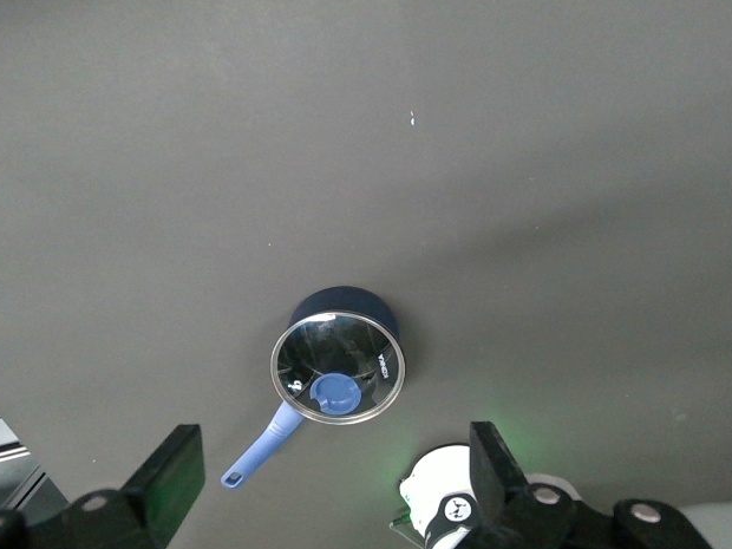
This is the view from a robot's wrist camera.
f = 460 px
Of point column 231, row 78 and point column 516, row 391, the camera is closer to point column 231, row 78.
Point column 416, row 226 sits 23.2 inches from the camera.
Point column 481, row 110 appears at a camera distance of 21.0 inches.
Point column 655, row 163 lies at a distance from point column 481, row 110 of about 8.9 inches.
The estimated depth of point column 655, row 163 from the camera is 21.7 inches.
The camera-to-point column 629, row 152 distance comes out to 21.6 inches.
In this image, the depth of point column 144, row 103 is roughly 21.2 inches.
